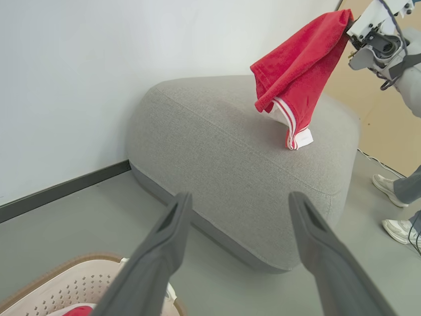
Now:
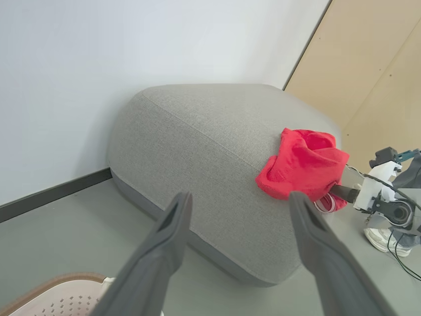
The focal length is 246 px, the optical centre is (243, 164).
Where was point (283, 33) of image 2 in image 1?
[298, 22]
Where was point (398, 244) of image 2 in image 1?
[419, 236]
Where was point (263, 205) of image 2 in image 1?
[271, 193]
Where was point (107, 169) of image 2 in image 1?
[127, 161]
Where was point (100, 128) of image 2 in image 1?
[118, 121]
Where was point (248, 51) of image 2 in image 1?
[261, 42]
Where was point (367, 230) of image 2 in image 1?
[385, 221]
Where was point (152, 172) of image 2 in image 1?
[166, 162]
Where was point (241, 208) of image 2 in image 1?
[250, 196]
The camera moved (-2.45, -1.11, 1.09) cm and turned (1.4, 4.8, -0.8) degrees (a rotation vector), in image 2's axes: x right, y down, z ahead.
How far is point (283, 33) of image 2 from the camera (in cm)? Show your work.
In image 1: (298, 22)
Lens distortion: small
With the camera's turn undone = (298, 22) rotated by (-1.4, -4.8, 0.8) degrees = (278, 33)
Parallax in x = 278 - 283 = -5 px, too small to triangulate
Depth by eye ~ 126.5 cm
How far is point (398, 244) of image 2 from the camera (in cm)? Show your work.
In image 1: (419, 236)
Lens distortion: small
With the camera's turn undone = (419, 236) rotated by (-1.4, -4.8, 0.8) degrees = (390, 241)
Parallax in x = 390 - 398 = -8 px, too small to triangulate
Depth by eye ~ 105.7 cm
